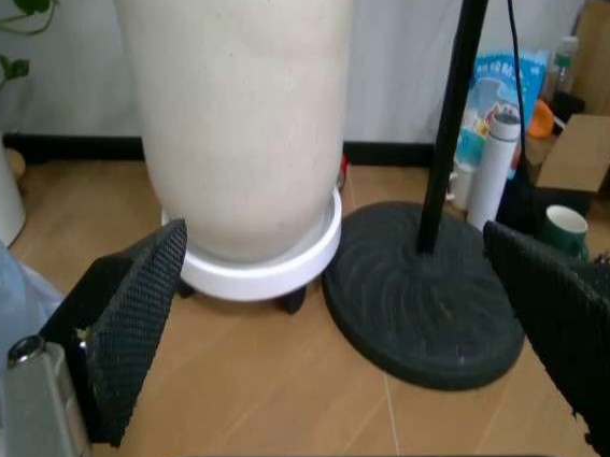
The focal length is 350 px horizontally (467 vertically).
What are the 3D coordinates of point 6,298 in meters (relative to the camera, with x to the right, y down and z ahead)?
(-0.233, 0.041, 0.263)

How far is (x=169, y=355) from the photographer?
2.111 feet

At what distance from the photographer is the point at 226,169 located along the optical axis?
53.3 centimetres

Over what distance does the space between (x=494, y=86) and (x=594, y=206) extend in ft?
1.355

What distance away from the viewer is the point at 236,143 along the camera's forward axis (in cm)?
51.6

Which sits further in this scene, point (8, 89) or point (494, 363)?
point (8, 89)

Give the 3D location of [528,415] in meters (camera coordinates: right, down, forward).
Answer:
(0.381, 0.239, 0.590)

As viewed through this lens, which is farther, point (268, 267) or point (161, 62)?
point (268, 267)

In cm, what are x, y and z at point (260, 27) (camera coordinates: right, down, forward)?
(-5.8, -19.9, 45.4)

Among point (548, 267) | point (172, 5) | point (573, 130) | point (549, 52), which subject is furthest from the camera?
point (549, 52)

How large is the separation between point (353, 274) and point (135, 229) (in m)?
0.567

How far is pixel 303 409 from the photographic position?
584mm

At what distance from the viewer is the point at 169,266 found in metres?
0.096

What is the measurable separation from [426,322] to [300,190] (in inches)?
11.74

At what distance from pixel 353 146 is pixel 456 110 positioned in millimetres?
504

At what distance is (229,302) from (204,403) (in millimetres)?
182

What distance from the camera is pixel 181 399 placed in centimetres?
58.8

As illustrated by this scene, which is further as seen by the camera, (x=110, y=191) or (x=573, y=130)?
(x=110, y=191)

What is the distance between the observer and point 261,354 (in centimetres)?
65.3

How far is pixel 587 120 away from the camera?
2.517ft

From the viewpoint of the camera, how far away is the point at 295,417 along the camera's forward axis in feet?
1.884

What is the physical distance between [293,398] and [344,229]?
0.328 metres

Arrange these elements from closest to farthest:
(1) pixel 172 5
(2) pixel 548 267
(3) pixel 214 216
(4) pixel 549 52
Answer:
(2) pixel 548 267
(1) pixel 172 5
(3) pixel 214 216
(4) pixel 549 52
